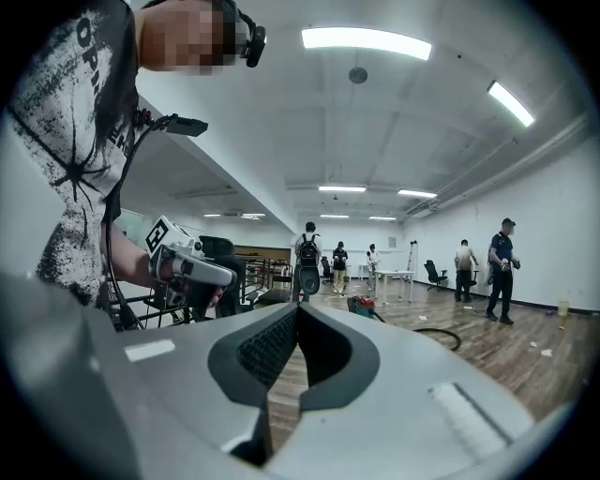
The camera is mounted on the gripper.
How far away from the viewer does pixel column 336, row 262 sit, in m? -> Around 4.248 m.
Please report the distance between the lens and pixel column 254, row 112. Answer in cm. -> Around 216.7 cm.
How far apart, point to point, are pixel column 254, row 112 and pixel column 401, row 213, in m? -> Around 6.276 m.
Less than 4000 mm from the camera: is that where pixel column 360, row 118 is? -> Yes.
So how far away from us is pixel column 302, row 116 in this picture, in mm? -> Around 2322 mm.
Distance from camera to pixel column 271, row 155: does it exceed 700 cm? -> No.
